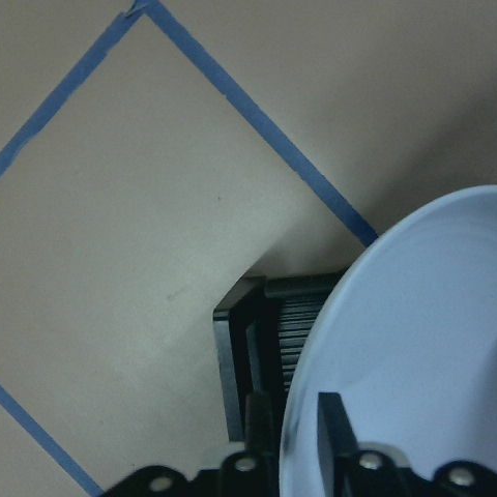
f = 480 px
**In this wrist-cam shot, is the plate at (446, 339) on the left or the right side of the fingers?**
right

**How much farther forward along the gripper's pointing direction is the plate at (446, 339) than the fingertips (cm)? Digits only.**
5.9

